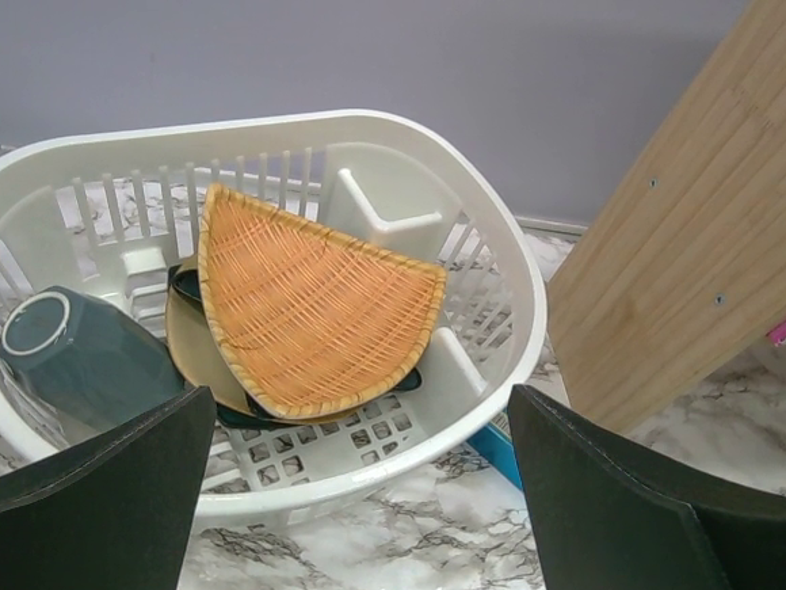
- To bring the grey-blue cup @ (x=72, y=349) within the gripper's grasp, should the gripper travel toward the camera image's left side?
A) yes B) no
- A) yes
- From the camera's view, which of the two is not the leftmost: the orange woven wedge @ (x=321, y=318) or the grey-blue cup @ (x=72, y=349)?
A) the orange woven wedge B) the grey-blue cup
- A) the orange woven wedge
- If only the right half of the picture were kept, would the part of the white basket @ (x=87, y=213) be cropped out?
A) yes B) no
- A) yes
